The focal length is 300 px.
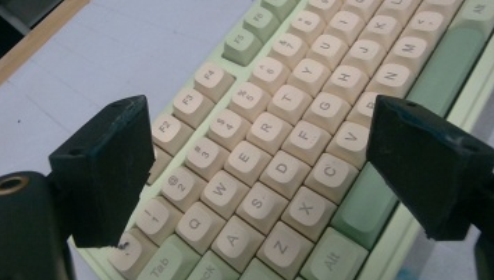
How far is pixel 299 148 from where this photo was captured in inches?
5.50

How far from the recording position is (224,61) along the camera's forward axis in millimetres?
182

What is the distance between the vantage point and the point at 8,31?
1.301 metres

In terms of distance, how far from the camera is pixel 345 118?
14.7 centimetres

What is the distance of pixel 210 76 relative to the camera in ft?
0.551

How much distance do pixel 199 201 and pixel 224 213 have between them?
0.053 feet

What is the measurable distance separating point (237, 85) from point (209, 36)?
95 millimetres

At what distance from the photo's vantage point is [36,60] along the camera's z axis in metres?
0.309

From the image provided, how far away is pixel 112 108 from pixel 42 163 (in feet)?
0.609

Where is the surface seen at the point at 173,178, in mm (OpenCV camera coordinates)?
(-36, 19, 147)

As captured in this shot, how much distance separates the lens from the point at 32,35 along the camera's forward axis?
37.0 centimetres

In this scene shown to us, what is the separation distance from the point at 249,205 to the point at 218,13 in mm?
186

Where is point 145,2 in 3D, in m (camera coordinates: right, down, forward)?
(-0.103, -0.140, 0.300)

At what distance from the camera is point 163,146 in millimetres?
159

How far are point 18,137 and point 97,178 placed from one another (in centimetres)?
24.8

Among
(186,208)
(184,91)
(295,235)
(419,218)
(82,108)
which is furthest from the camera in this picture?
(82,108)

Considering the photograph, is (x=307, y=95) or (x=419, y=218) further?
(x=307, y=95)

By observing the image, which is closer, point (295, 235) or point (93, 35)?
point (295, 235)

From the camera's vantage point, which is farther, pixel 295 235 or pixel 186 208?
pixel 186 208

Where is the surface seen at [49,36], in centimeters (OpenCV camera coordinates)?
(-23.3, -12.2, 34.8)

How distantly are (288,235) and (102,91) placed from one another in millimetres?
207

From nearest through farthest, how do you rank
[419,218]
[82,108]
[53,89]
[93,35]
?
1. [419,218]
2. [82,108]
3. [53,89]
4. [93,35]

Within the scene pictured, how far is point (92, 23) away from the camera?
0.312 m
